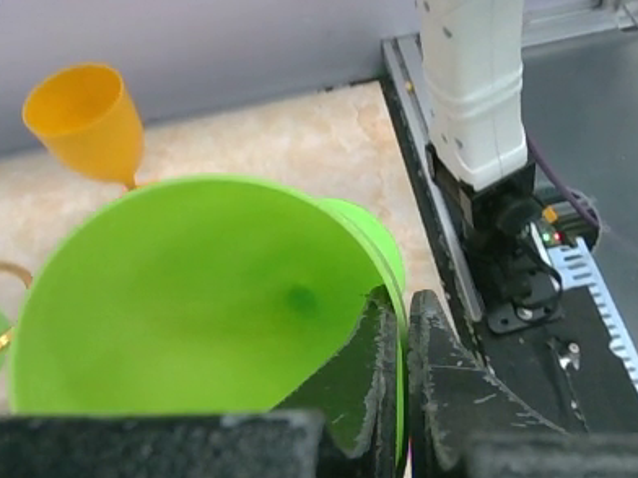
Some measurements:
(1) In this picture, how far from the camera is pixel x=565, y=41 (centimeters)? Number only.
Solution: 73.7
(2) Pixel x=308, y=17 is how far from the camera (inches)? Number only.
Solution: 29.0
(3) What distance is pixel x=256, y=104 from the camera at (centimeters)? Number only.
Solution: 76.2
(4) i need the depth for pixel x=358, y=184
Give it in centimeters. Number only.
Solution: 67.2
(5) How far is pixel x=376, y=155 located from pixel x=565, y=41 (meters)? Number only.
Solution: 0.283
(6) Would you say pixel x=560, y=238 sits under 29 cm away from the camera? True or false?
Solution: False
